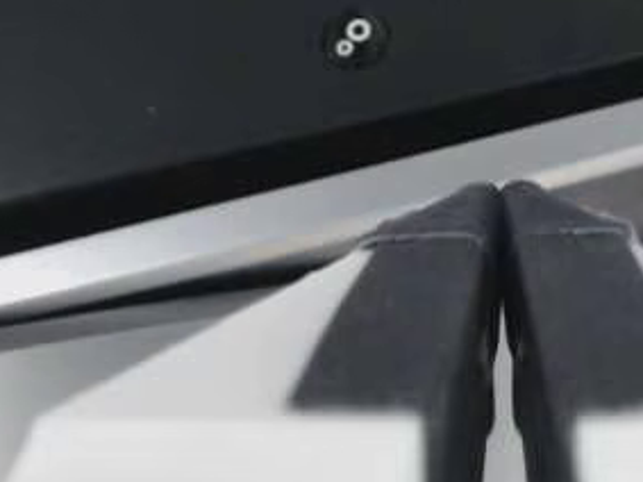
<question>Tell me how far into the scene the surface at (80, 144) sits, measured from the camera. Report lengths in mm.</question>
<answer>242</answer>
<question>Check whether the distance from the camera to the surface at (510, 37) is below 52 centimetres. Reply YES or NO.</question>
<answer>YES.</answer>
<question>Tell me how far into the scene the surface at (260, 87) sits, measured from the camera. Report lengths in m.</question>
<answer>0.238</answer>
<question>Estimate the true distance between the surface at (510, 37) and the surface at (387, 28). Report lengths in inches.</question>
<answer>0.8</answer>
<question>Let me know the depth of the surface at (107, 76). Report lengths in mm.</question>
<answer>246</answer>
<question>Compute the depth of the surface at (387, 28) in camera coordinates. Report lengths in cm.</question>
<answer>23.6</answer>
